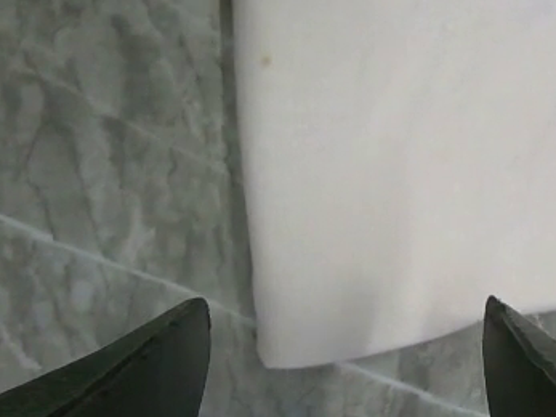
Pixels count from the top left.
the depth at the surface at (234, 175)? Measure in m. Answer: 0.200 meters from the camera.
what is distance between the surface at (53, 48) and the surface at (452, 199)
Measure in m. Answer: ~0.127 meters
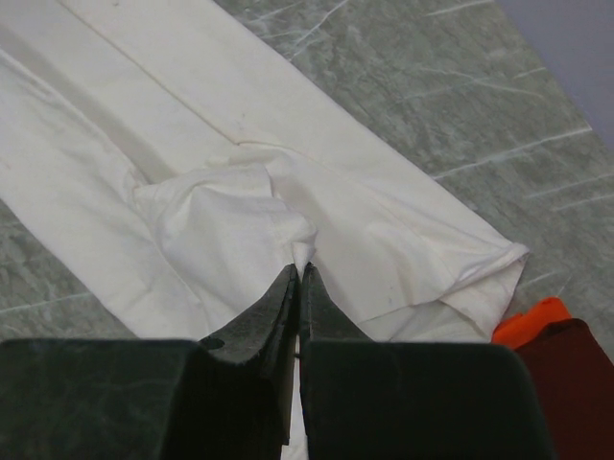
the depth at the surface at (411, 87)? Measure in m. Answer: 0.343 meters from the camera.
what is distance between the surface at (128, 108) and the surface at (411, 87)
Measure in m. Answer: ~0.260 meters
